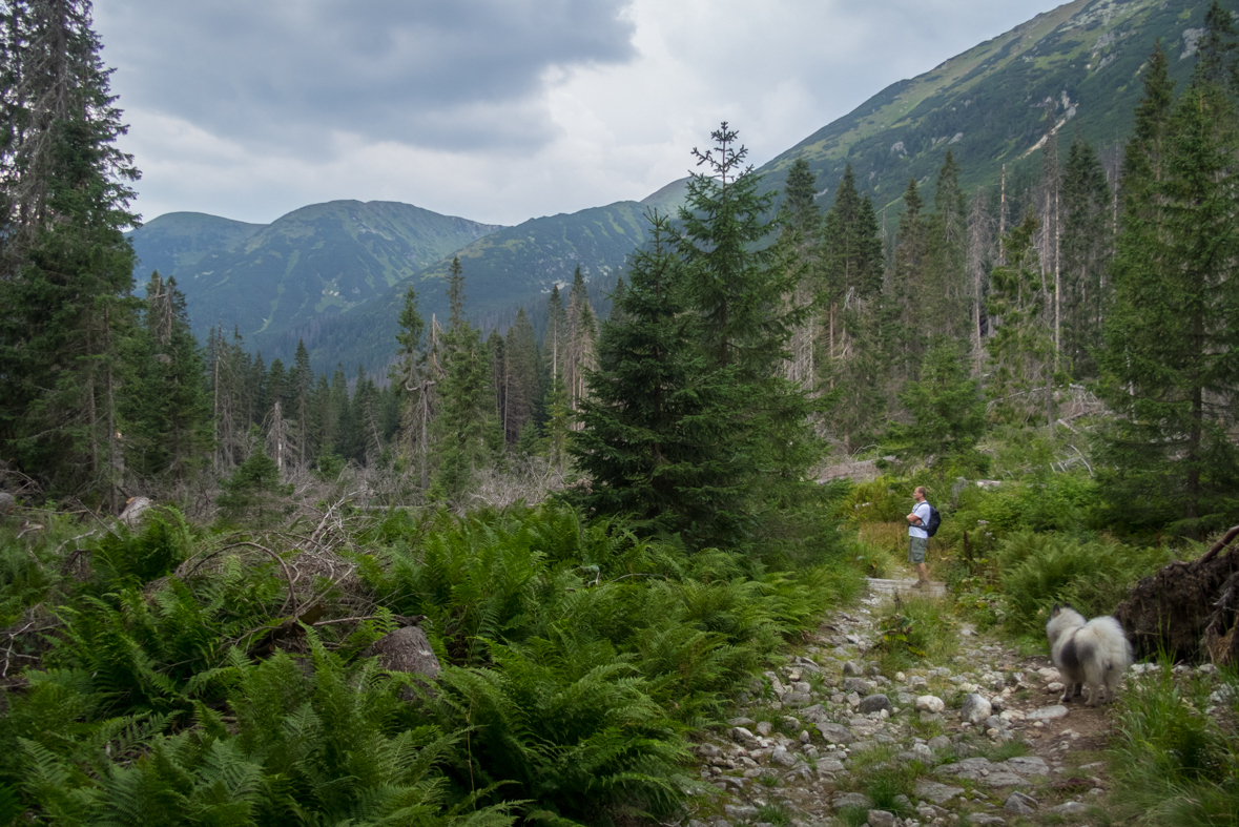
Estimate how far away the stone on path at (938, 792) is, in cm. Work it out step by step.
Opposite edges: (914, 782), (961, 794)
Physical size ≈ 31.8 cm
Size in pixels = sqrt((961 - 914)^2 + (794 - 782)^2) = 49 px
Focal length ≈ 610 px
Depth = focal length * physical size / size in pixels = 610 * 31.8 / 49 = 395.9 cm
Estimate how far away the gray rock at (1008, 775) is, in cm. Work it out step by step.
Opposite edges: (979, 780), (1026, 779)
Physical size ≈ 31.4 cm
Size in pixels = sqrt((1026 - 979)^2 + (780 - 779)^2) = 47 px
Depth = focal length * physical size / size in pixels = 610 * 31.4 / 47 = 407.5 cm
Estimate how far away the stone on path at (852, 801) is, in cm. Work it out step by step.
Opposite edges: (832, 804), (872, 802)
Physical size ≈ 25.7 cm
Size in pixels = sqrt((872 - 832)^2 + (804 - 802)^2) = 40 px
Depth = focal length * physical size / size in pixels = 610 * 25.7 / 40 = 391.9 cm
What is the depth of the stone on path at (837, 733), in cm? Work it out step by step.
Opposite edges: (816, 729), (851, 731)
Physical size ≈ 28.2 cm
Size in pixels = sqrt((851 - 816)^2 + (731 - 729)^2) = 35 px
Depth = focal length * physical size / size in pixels = 610 * 28.2 / 35 = 491.5 cm
